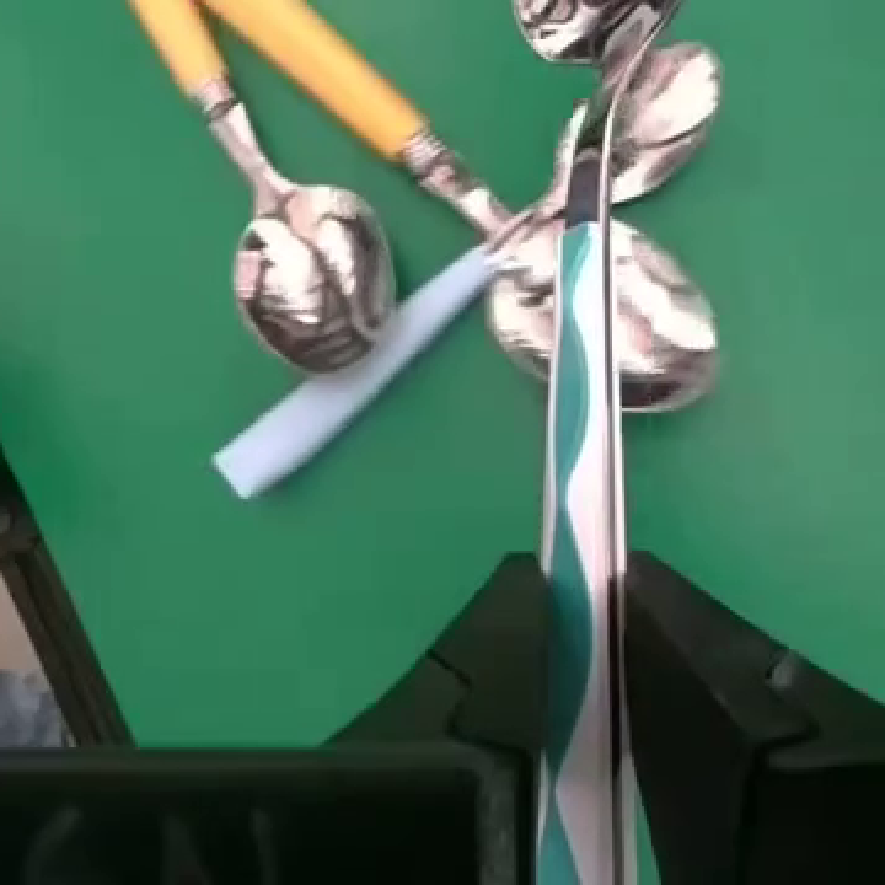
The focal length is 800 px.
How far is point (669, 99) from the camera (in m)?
0.186
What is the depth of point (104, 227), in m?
0.231
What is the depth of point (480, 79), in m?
0.214
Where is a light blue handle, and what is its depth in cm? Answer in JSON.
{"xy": [352, 377], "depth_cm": 20.4}
